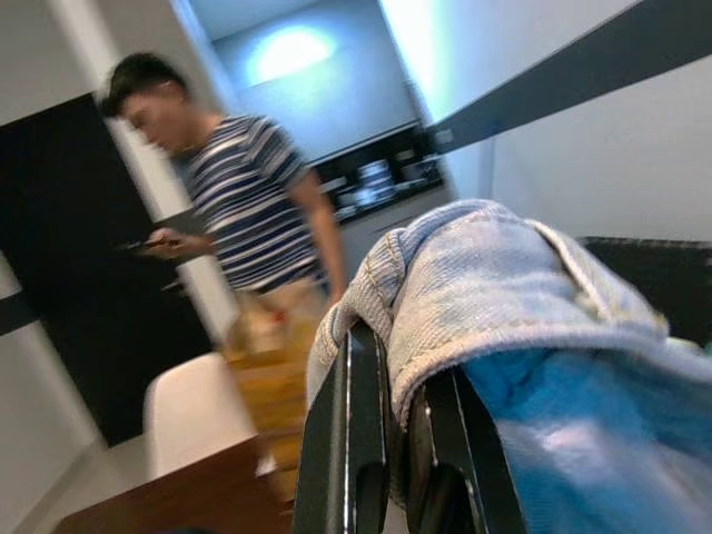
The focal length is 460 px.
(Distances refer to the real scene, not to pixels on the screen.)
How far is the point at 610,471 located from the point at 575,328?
29mm

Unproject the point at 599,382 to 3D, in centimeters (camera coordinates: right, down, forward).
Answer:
(4.9, 2.4, 9.5)

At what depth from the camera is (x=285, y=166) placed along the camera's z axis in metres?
1.309

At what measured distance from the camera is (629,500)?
0.088 metres

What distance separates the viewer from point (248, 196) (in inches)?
51.80

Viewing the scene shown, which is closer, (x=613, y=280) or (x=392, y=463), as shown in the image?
(x=392, y=463)

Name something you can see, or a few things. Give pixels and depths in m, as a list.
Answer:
- striped shirt (244, 213): 1.318 m

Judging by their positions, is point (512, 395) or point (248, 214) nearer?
point (512, 395)

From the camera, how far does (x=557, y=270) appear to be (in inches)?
4.10

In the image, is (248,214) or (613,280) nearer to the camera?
(613,280)

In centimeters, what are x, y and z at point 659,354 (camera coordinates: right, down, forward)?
(6.0, 1.8, 9.2)

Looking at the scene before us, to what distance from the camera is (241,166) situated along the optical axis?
51.22 inches

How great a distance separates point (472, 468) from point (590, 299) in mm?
47

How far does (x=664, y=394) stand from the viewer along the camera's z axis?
0.318ft

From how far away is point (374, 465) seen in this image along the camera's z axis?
0.069m

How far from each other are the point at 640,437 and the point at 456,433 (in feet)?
0.163

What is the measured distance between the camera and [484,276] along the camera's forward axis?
9.6cm

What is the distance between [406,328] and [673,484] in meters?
0.063
